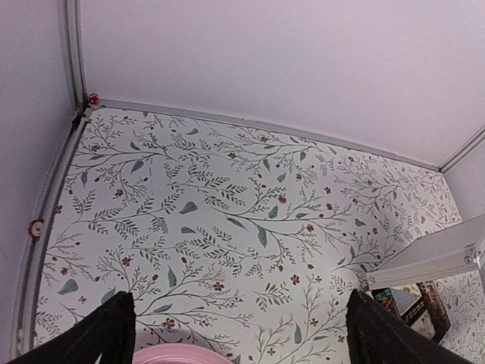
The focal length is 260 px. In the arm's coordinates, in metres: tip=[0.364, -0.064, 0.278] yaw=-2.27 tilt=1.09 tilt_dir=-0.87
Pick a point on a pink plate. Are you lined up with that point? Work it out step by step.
Pink plate: pixel (164, 353)
Spot straight below the gripper: (181, 327)
Offset right in the image ≈ -0.024 m
Offset up in the image ≈ -0.037 m
Image right, in the arm's axes = (cos(yaw), sin(yaw)) = (cos(-2.27), sin(-2.27)) = (-0.644, -0.765)
Image up, in the arm's axes = (-sin(yaw), cos(yaw)) = (0.765, -0.644)
Move = offset right · image right + offset up · image up = -0.024 · (-0.644, -0.765) + (-0.037) · (0.765, -0.644) = (-0.013, 0.042) m
Goal = tip + move = (0.364, -0.064) + (-0.013, 0.042) = (0.351, -0.022) m
Length of the move = √((-0.013)² + 0.042²) = 0.044 m
Lined up (within 0.02 m)? 0.044 ≥ 0.02, so no
